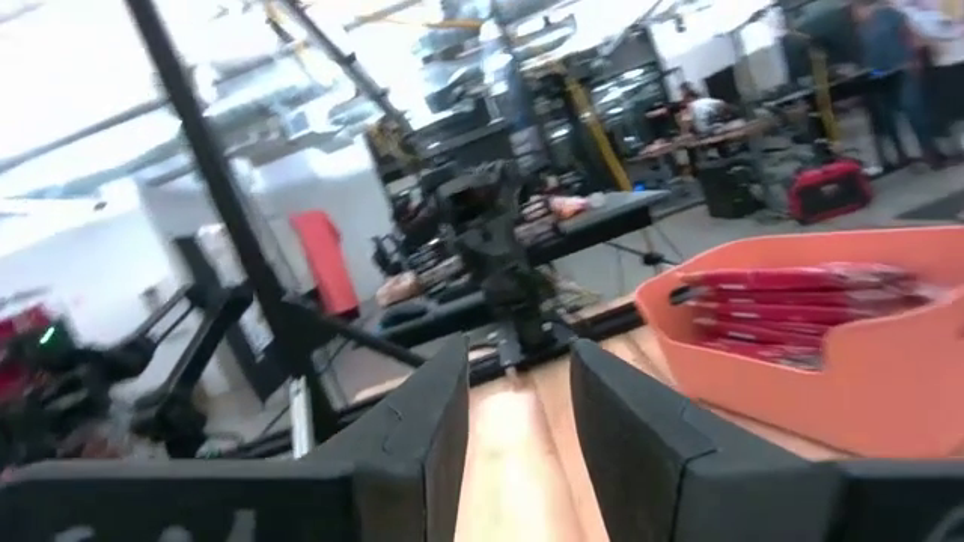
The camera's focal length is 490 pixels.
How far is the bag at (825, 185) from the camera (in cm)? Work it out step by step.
True size ≈ 36.0 cm
Edge pixels: (820, 166), (834, 215)
Apparent size = √((834 - 820)² + (215 - 166)²) = 51 px
Distance from the camera = focal length · true size / apparent size = 490 · 36.0 / 51 = 345.9 cm
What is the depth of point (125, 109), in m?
3.76
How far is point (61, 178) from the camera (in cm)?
375.9
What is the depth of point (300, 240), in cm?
458.4
